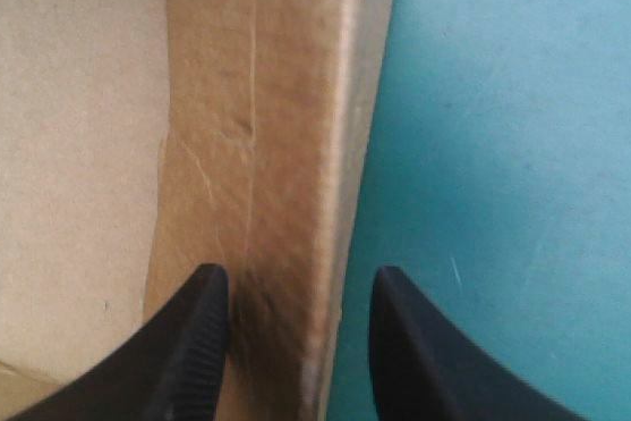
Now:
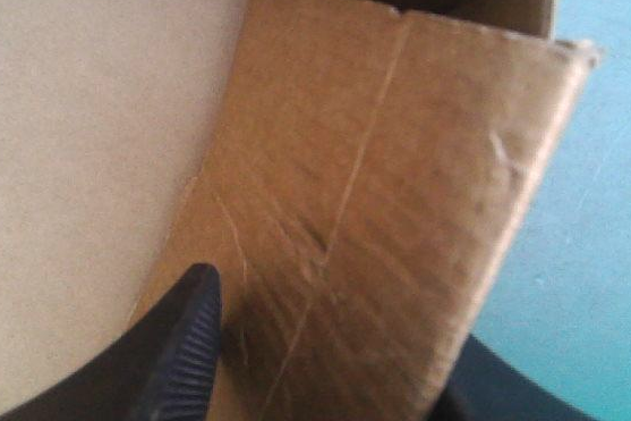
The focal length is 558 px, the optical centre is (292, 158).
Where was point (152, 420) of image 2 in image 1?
on the gripper
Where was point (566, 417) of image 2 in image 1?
on the gripper
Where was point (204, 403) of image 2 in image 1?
on the gripper
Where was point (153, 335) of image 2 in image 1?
on the gripper
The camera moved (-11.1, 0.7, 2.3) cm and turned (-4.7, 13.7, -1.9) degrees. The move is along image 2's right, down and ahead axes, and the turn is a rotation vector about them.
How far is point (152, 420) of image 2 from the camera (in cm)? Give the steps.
In image 1: it moves with the camera, so can't triangulate
Estimated depth ~ 6.9 cm
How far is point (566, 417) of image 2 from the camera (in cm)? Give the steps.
In image 1: it moves with the camera, so can't triangulate
Estimated depth ~ 6.9 cm
